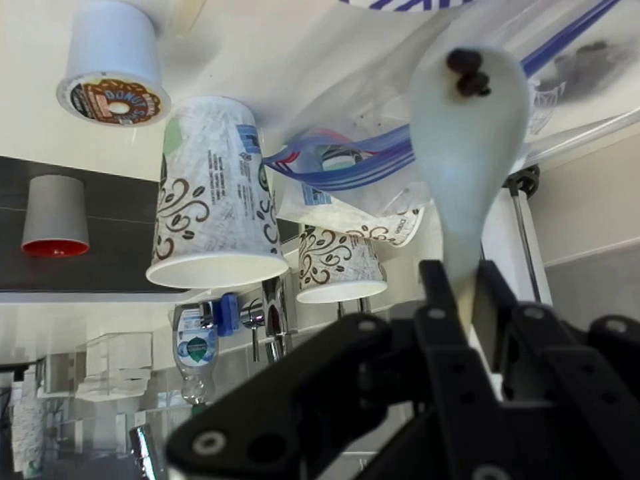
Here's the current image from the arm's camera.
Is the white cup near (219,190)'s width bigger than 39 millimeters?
Yes

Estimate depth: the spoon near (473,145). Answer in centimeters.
The distance from the camera to the spoon near (473,145) is 15.0 centimeters.

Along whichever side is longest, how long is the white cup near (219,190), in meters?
In real life, the white cup near (219,190) is about 0.126 meters long.

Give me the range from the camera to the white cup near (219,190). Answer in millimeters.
Relative to the camera, the white cup near (219,190) sits at a depth of 300 millimeters.

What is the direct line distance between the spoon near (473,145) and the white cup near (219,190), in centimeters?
Taking depth into account, the spoon near (473,145) and the white cup near (219,190) are 19.4 centimeters apart.

